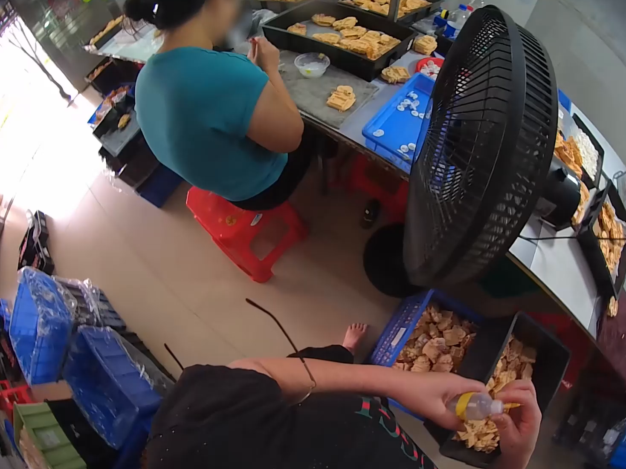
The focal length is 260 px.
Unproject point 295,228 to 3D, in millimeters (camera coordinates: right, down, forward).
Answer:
(-78, -27, 1188)

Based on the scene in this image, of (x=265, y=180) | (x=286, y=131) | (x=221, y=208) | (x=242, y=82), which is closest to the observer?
(x=242, y=82)

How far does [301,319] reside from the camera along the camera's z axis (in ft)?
4.003

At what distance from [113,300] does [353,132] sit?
6.815ft

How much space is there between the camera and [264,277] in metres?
1.246

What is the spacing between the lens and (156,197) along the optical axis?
1316 millimetres

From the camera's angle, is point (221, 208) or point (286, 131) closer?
point (286, 131)

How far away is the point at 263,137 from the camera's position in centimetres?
51.6

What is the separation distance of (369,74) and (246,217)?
2.068ft

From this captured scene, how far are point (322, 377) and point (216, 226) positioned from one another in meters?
0.717

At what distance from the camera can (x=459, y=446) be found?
1.839 ft

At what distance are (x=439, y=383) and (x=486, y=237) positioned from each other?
19.1 centimetres

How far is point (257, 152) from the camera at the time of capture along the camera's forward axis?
584mm

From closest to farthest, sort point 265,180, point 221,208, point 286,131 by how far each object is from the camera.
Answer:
point 286,131 → point 265,180 → point 221,208

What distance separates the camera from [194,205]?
91.1 cm

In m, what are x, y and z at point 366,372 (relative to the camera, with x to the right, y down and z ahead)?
(0.065, 0.170, 0.287)

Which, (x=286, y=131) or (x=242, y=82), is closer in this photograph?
(x=242, y=82)

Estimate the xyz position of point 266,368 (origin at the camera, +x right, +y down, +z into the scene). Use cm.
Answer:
(-6.3, 17.4, 30.7)

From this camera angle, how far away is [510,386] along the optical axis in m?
0.201

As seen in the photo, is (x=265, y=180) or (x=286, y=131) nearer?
(x=286, y=131)

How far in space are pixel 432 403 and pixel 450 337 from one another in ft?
2.616

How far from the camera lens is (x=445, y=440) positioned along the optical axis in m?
0.527

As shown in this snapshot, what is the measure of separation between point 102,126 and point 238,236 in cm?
123.8
